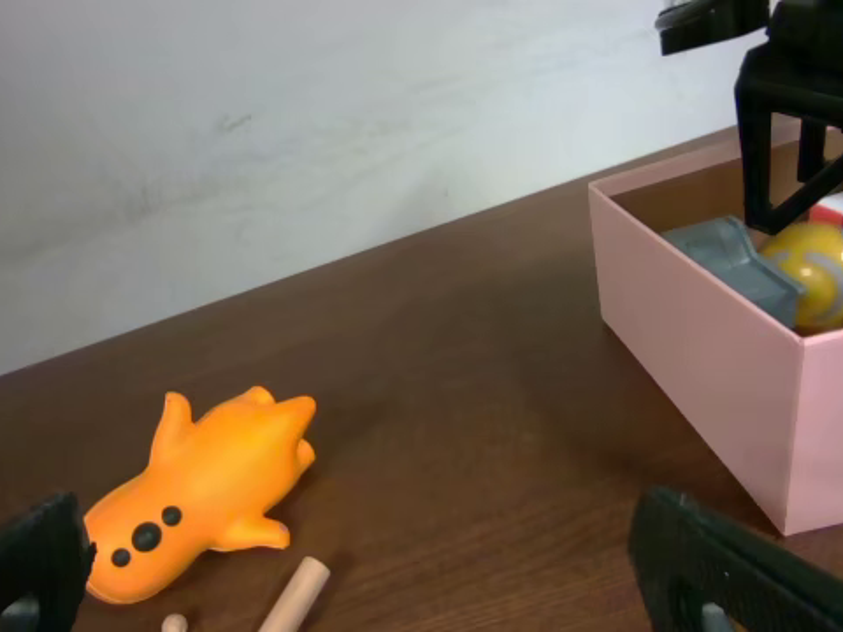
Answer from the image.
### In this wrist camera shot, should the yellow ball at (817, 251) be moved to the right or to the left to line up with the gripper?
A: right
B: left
B

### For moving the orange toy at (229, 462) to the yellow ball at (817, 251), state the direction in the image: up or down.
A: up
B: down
A

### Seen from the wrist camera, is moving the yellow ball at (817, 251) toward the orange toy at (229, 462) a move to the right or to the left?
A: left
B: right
A

